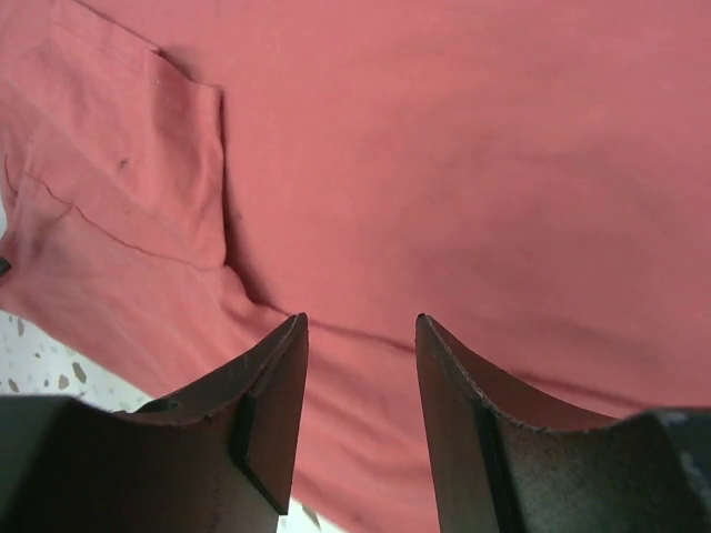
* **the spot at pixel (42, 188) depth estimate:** 34.9 cm.
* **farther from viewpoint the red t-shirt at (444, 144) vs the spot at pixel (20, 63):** The spot at pixel (20, 63).
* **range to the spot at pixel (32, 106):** 33.5 cm.
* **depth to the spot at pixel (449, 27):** 18.2 cm.
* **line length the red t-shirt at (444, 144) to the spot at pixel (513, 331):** 8.9 cm.
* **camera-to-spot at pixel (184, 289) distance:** 29.3 cm.
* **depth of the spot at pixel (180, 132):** 25.9 cm.
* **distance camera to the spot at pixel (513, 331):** 19.5 cm.
